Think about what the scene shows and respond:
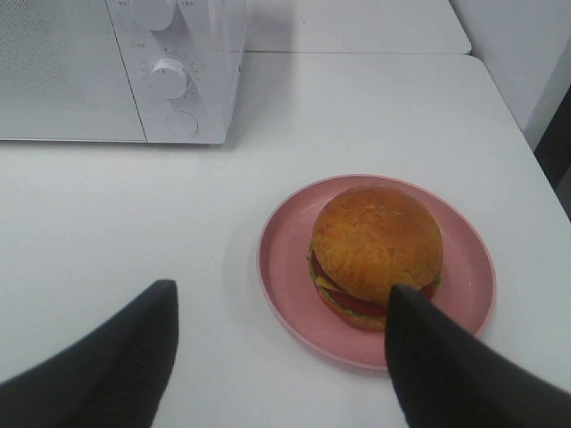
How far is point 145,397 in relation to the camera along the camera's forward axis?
94mm

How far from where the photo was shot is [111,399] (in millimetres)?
73

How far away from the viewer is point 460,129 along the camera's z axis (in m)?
0.55

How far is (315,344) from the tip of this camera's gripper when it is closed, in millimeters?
255

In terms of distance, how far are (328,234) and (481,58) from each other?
0.49 m

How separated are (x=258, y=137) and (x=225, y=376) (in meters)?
0.29

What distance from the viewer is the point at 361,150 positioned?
52.6cm

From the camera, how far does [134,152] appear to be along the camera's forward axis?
536 millimetres

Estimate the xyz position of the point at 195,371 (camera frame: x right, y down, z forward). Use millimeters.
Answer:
(-71, 138, 357)

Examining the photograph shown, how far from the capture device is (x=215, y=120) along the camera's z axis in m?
0.50

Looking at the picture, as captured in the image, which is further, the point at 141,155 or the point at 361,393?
the point at 141,155

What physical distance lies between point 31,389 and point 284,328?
0.32 meters

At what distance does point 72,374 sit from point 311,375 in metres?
0.30

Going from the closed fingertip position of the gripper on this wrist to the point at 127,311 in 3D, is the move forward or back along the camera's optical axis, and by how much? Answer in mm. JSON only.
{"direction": "back", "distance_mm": 25}

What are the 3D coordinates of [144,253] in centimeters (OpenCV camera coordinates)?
(-13.7, 5.4, 43.5)

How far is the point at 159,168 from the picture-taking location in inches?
20.33

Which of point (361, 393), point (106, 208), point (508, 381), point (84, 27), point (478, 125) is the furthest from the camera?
point (478, 125)

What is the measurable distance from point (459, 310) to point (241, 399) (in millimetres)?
191

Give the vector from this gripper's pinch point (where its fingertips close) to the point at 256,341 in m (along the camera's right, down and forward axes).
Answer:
(-0.024, 0.088, 0.251)

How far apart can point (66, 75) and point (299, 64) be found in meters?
0.32

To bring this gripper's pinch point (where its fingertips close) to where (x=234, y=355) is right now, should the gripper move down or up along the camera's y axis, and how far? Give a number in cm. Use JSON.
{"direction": "down", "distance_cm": 9.7}

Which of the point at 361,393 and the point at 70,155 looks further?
the point at 70,155

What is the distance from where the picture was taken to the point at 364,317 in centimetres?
34.9

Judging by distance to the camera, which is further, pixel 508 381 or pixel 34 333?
pixel 34 333

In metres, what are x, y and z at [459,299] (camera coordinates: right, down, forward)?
(0.148, 0.086, 0.383)

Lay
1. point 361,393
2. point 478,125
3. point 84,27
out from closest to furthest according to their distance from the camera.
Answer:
point 361,393, point 84,27, point 478,125

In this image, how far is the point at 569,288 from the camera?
0.40m
